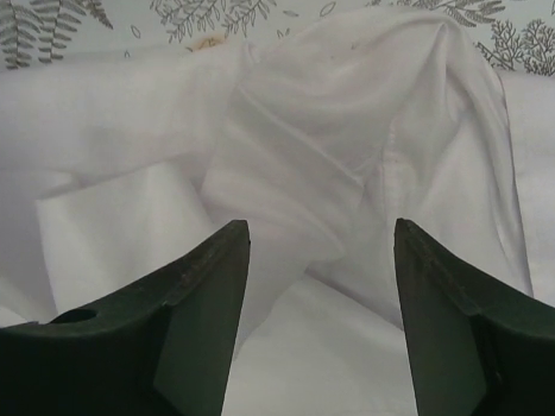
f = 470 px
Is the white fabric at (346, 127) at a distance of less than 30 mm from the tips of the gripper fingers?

Nope

